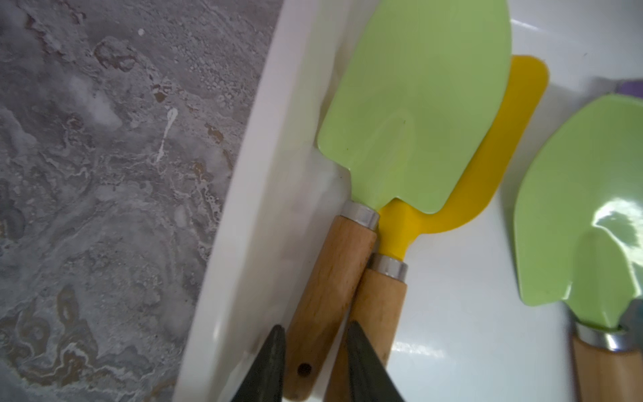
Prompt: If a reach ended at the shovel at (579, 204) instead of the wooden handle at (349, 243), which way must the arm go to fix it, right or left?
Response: left

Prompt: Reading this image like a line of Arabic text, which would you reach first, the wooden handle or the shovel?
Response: the shovel

